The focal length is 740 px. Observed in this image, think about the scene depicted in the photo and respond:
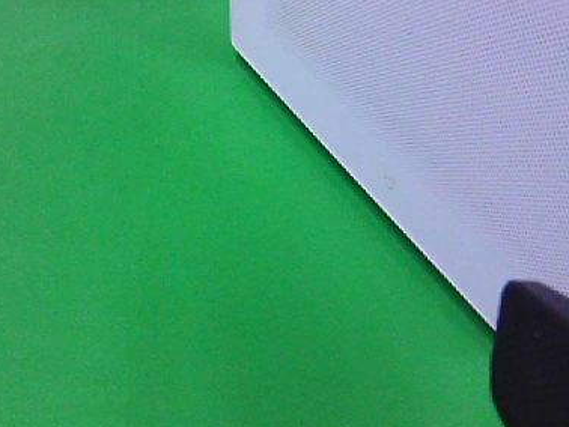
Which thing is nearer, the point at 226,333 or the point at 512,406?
the point at 512,406

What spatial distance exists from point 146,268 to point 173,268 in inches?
0.63

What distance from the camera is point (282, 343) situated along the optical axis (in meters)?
0.410

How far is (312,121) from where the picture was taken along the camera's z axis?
488 millimetres

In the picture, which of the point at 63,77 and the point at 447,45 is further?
the point at 63,77

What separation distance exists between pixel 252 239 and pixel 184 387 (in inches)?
3.98

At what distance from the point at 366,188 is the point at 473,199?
0.325 ft

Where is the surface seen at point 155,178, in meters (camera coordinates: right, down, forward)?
(-0.084, -0.023, 0.480)

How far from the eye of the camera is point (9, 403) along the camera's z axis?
382 mm

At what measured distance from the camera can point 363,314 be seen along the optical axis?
424 mm

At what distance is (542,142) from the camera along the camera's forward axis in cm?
31.8

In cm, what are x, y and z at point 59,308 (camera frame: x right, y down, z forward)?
(-12.7, 5.4, 41.7)

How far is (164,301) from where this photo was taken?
1.389 ft

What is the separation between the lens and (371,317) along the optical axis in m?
0.422

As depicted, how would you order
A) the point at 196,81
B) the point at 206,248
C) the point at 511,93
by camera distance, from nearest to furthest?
the point at 511,93 → the point at 206,248 → the point at 196,81

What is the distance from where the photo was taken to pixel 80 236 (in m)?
0.448

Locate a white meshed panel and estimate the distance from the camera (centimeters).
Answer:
(480, 45), 32.3 centimeters

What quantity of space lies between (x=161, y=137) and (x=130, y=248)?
0.311ft
